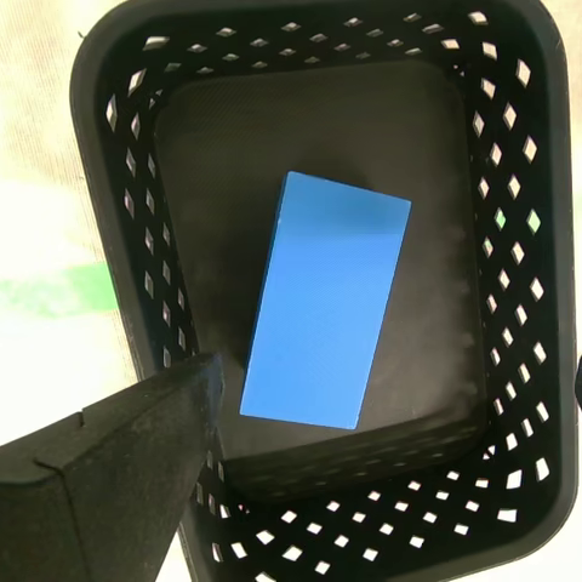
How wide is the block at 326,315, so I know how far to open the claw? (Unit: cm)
4.0 cm
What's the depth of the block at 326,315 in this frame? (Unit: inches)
6.1 in
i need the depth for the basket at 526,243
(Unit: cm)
16.8 cm
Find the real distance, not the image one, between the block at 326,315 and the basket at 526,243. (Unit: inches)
3.0 in
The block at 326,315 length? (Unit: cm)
7.9 cm
